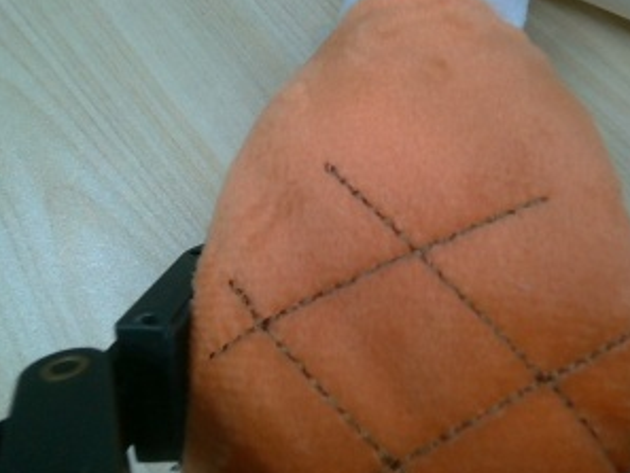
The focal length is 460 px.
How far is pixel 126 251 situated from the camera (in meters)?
0.115

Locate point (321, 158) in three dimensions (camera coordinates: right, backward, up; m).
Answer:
(0.001, -0.062, 0.011)

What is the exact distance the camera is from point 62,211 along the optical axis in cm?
11.9

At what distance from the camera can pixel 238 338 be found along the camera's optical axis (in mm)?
63

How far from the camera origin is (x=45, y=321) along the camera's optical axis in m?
0.112

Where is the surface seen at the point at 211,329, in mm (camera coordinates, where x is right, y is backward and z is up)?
(-14, -65, -13)

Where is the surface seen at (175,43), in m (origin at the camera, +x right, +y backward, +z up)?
(-0.038, -0.129, 0.053)

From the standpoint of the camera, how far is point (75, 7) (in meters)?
0.134

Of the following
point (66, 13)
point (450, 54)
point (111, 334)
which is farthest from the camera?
point (66, 13)

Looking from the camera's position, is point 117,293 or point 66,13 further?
point 66,13

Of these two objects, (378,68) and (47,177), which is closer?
(378,68)

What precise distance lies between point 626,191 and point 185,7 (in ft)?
0.422

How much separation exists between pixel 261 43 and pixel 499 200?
9.3cm

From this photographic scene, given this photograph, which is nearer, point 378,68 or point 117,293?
point 378,68

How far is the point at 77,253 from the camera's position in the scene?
4.56 inches

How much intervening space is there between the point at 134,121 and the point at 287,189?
7.8cm

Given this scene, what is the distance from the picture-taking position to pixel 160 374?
0.070 metres

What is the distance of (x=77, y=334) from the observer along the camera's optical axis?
0.363 feet

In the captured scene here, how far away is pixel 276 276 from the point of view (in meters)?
0.062

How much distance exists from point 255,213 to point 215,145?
0.062 m

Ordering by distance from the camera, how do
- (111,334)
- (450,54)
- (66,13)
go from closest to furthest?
(450,54) → (111,334) → (66,13)
